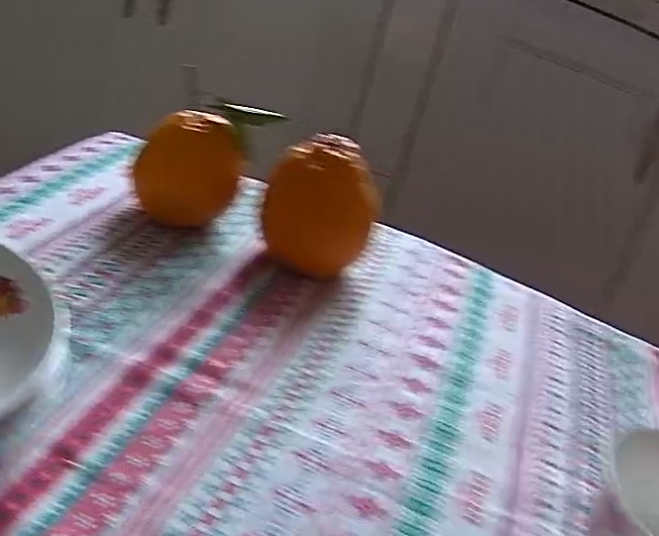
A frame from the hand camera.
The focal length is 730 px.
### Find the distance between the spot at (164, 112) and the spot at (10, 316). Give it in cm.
Just about 92 centimetres.

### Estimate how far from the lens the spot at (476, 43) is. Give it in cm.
Approximately 104 centimetres.

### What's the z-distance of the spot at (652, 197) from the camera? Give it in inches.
41 inches.

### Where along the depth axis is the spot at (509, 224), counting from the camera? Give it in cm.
It's 113 centimetres away.

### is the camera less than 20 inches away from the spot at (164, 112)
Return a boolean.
False

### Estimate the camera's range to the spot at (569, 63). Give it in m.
The spot at (569, 63) sits about 1.01 metres away.

